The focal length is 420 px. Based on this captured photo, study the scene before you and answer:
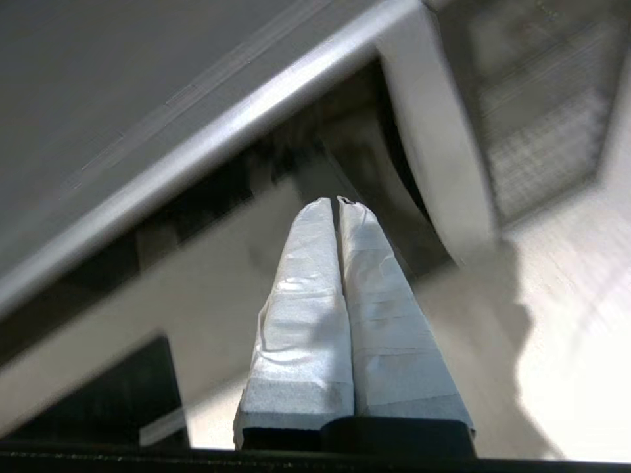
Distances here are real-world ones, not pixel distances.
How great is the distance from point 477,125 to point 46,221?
0.664 feet

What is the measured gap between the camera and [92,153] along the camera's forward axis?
0.612 feet

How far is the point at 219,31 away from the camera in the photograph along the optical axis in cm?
17.5

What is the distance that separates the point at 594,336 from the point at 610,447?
74 millimetres

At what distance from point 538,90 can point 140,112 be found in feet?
0.590

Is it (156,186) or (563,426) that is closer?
(156,186)

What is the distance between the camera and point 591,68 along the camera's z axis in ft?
0.655

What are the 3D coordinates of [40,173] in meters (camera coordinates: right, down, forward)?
(-0.138, -0.032, 0.205)

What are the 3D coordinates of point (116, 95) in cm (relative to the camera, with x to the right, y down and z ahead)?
(-9.5, -6.7, 19.7)

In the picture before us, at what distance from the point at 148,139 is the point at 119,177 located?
0.020 metres

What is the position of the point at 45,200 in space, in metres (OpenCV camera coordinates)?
(-0.127, -0.017, 0.192)

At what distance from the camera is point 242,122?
0.514ft

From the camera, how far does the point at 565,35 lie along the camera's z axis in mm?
175

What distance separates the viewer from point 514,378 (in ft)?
1.092

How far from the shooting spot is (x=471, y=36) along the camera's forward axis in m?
0.157

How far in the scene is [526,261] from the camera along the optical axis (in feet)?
1.185

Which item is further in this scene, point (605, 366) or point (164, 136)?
point (605, 366)

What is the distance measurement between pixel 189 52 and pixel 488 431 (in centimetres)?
32.8

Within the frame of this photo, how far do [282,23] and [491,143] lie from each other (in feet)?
0.402

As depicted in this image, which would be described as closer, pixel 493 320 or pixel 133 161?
pixel 133 161

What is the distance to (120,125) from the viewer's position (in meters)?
0.185
